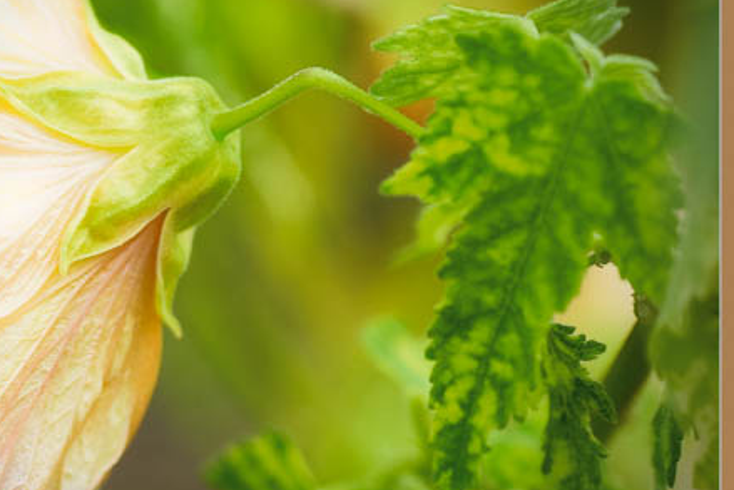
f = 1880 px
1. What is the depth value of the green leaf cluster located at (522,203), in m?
around 0.157 m
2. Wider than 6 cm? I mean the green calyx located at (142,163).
nope
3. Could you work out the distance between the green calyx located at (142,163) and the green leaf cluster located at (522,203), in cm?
around 3.2 cm
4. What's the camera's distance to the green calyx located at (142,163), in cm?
around 16.3 cm
